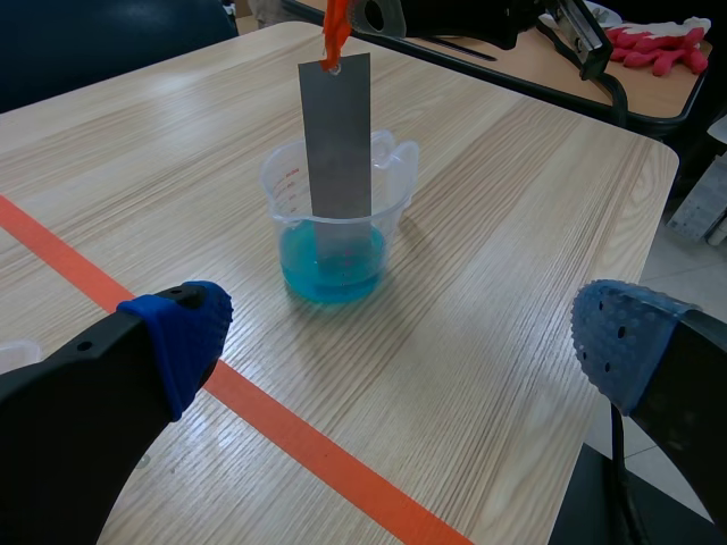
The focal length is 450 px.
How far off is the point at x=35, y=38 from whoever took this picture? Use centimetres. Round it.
49cm

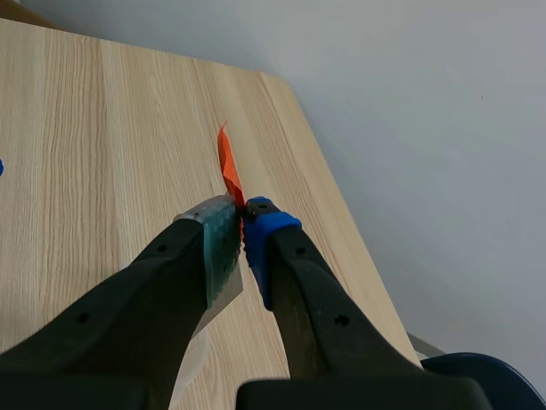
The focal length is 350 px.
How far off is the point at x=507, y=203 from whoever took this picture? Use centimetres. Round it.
84cm

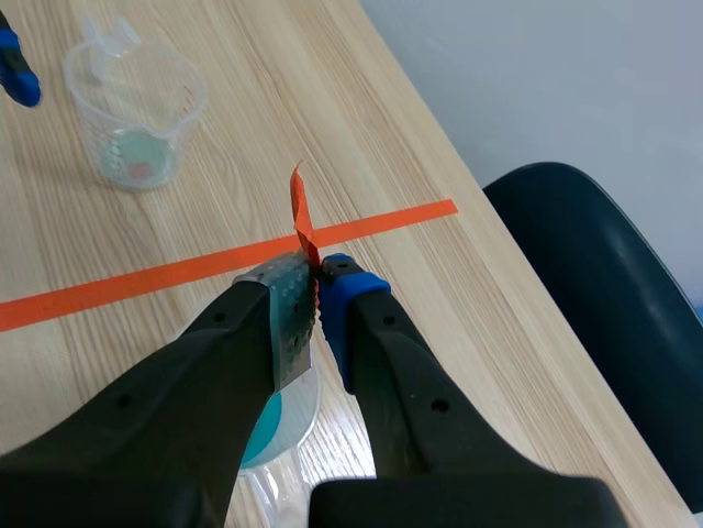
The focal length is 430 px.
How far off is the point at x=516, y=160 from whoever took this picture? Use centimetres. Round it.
111cm

